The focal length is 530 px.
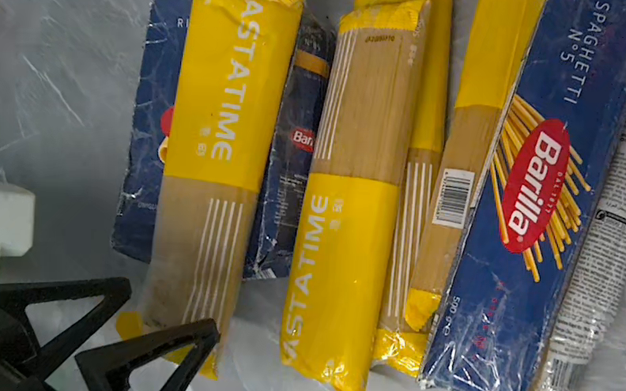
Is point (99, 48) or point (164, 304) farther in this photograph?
point (99, 48)

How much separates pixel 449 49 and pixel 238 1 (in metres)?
0.161

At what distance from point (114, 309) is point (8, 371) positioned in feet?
0.370

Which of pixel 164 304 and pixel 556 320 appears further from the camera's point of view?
pixel 164 304

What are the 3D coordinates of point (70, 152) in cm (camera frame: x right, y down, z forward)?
(-23.3, -3.8, 60.6)

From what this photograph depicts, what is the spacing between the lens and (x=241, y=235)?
0.394 meters

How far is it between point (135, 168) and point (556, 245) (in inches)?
13.28

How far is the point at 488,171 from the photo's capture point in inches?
12.86

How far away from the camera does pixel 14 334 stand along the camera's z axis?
0.314 meters

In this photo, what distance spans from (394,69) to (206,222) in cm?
16.8

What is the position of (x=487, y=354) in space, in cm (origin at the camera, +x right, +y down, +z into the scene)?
(10.5, 8.9, 29.7)

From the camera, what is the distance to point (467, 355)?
30.2 cm

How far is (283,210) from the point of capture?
1.352ft

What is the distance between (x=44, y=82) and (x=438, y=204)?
1.540ft

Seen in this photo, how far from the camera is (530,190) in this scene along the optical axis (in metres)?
0.305

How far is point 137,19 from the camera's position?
0.598 metres

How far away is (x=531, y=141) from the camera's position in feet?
1.023

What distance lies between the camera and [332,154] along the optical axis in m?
0.406

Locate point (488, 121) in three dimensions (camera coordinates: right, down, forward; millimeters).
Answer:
(127, -50, 363)

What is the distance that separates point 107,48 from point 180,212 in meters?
0.272

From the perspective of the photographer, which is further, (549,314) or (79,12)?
(79,12)

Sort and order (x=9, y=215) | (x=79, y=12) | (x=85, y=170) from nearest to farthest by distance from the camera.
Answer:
1. (x=9, y=215)
2. (x=85, y=170)
3. (x=79, y=12)

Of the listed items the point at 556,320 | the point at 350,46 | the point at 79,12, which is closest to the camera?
the point at 556,320
